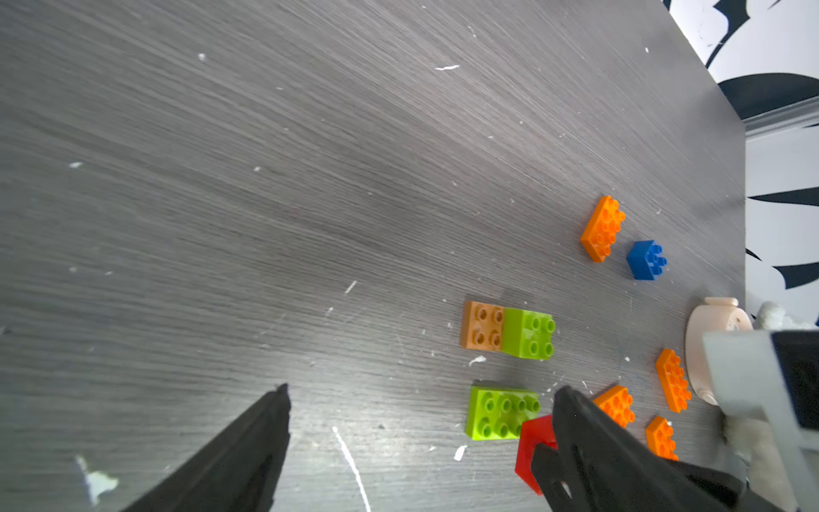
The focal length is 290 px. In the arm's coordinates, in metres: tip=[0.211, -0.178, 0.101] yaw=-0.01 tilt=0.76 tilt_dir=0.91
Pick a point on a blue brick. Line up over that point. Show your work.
Blue brick: pixel (646, 262)
Going straight down, the gripper lands at: (341, 352)
Error right in the image ~ 0.332 m
Error up in the image ~ 0.059 m
Image right, in the arm's axes = (cos(yaw), sin(yaw)) = (cos(-0.01), sin(-0.01)) = (1.000, -0.010)
Image up, in the arm's axes = (-sin(yaw), cos(yaw)) = (0.010, 1.000)
Move = error right * image right + error up * image up = 0.332 * (1.000, -0.010) + 0.059 * (0.010, 1.000) = (0.333, 0.056) m
New position = tip + move = (0.211, -0.178) + (0.333, 0.056) = (0.544, -0.122) m
Length of the move = sqrt(0.333**2 + 0.056**2) = 0.338 m
Lined up before the move (within 0.02 m)? 0.338 >= 0.02, so no
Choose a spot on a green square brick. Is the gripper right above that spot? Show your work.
Green square brick: pixel (501, 409)
Going straight down, the gripper lands at: (341, 352)
Error right in the image ~ 0.115 m
Error up in the image ~ -0.049 m
Image right, in the arm's axes = (cos(yaw), sin(yaw)) = (cos(-0.01), sin(-0.01)) = (1.000, -0.010)
Image up, in the arm's axes = (-sin(yaw), cos(yaw)) = (0.010, 1.000)
Move = error right * image right + error up * image up = 0.115 * (1.000, -0.010) + (-0.049) * (0.010, 1.000) = (0.115, -0.050) m
New position = tip + move = (0.211, -0.178) + (0.115, -0.050) = (0.326, -0.228) m
Length of the move = sqrt(0.115**2 + (-0.050)**2) = 0.125 m
Lined up (within 0.02 m)? 0.125 >= 0.02, so no
